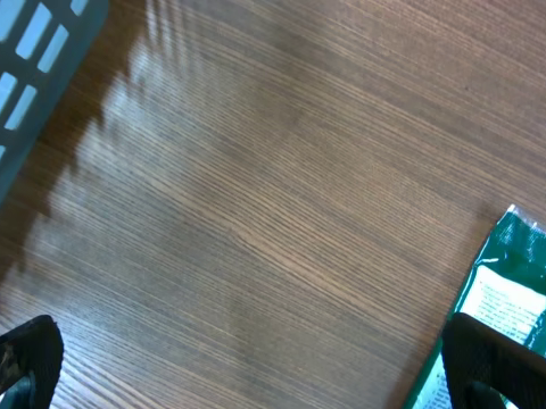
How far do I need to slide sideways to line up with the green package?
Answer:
19.7 centimetres to the right to line up with the green package.
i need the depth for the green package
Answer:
It's about 25.3 centimetres away.
